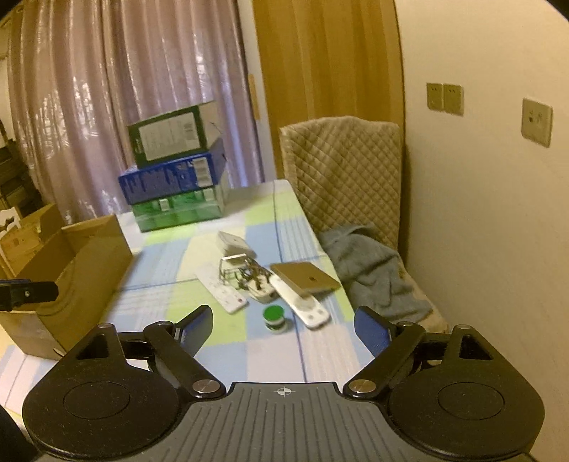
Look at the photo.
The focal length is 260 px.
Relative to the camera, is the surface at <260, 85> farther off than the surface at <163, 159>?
yes
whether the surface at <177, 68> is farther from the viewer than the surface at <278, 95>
yes
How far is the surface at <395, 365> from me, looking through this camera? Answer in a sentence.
The range from the camera to the surface at <395, 365> is 6.5 cm.
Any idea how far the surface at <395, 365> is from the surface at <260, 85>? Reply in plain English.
Straight-line distance, the surface at <395, 365> to the surface at <260, 85>: 95.8 cm.
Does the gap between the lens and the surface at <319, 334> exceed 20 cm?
yes
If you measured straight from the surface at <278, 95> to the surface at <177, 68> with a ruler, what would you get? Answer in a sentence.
A straight line from the surface at <278, 95> to the surface at <177, 68> would be 100.9 cm long.
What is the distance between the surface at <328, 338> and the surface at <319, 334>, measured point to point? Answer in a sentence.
The Euclidean distance from the surface at <328, 338> to the surface at <319, 334> measures 1.6 cm.
